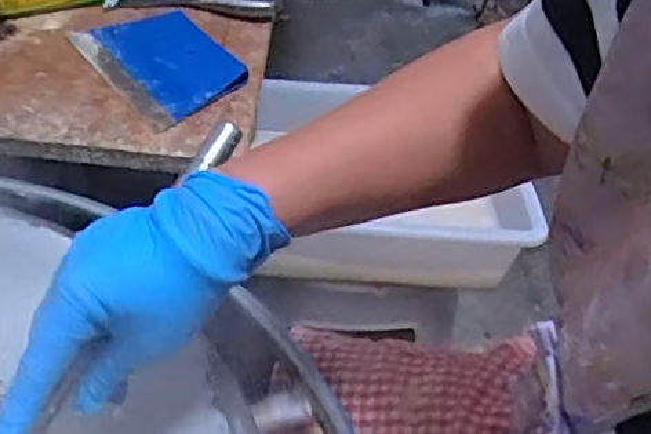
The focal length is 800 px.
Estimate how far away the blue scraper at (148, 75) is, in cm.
82.2
